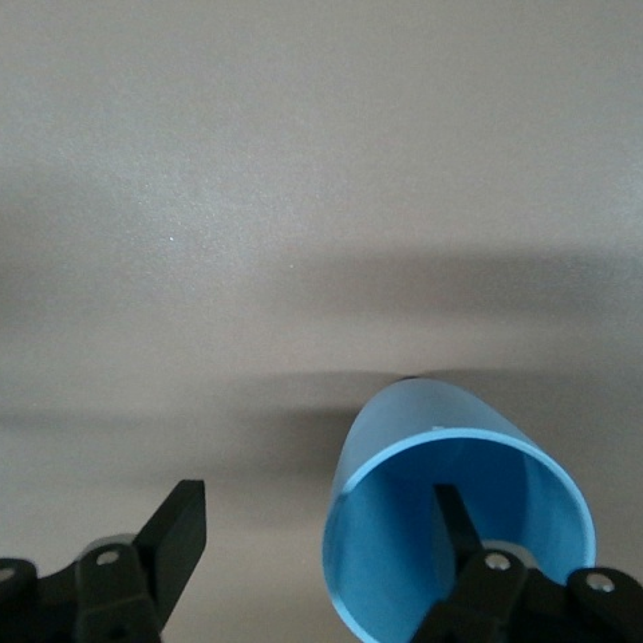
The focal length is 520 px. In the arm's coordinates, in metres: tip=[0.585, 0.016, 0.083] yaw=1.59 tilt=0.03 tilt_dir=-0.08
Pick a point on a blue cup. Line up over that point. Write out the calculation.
Blue cup: pixel (507, 492)
Spot straight below the gripper: (317, 523)
Offset right in the image ≈ 0.074 m
Offset up in the image ≈ -0.012 m (measured parallel to the ground, though from here the point appears above the landing spot)
Image right, in the arm's axes = (cos(yaw), sin(yaw)) = (cos(1.59), sin(1.59)) = (-0.019, 1.000)
Image up, in the arm's axes = (-sin(yaw), cos(yaw)) = (-1.000, -0.019)
Move = offset right × image right + offset up × image up = 0.074 × (-0.019, 1.000) + (-0.012) × (-1.000, -0.019) = (0.011, 0.074) m
Target = tip + move = (0.585, 0.016) + (0.011, 0.074) = (0.596, 0.090) m
Length of the move = √(0.011² + 0.074²) = 0.075 m
Lined up before moving (within 0.02 m)? 0.075 ≥ 0.02, so no
